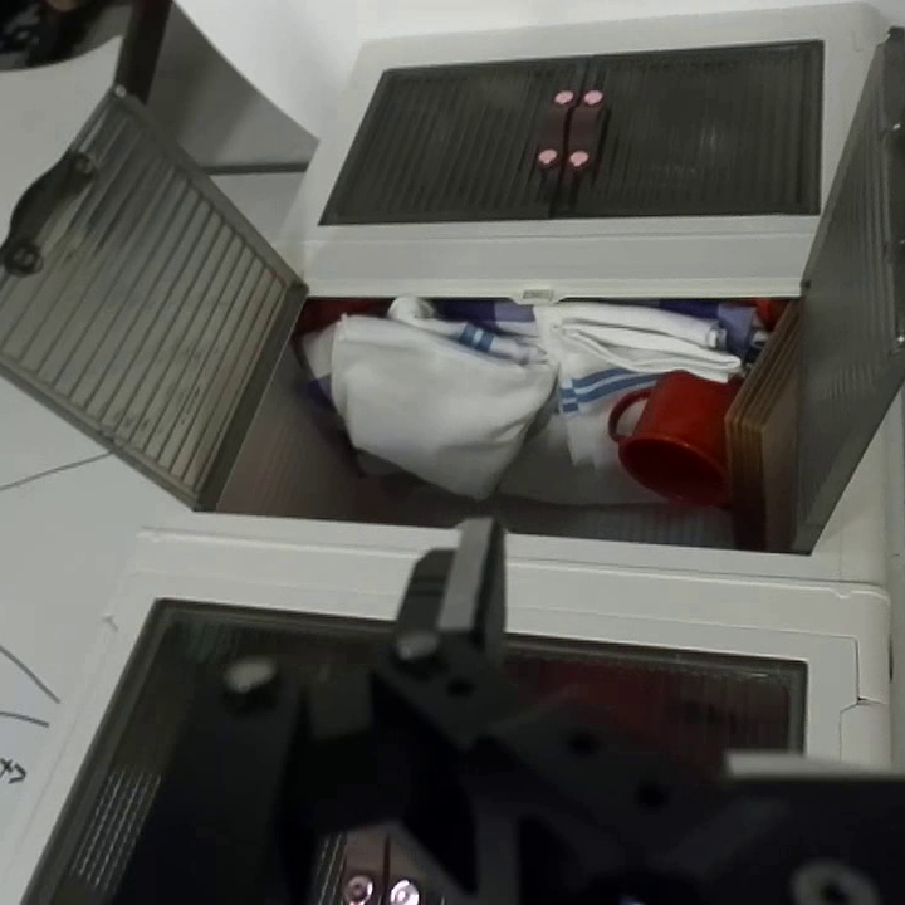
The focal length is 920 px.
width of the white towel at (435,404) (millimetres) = 160
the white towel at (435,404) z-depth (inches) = 28.2
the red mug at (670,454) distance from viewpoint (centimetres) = 68.2
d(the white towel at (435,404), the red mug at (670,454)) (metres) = 0.187
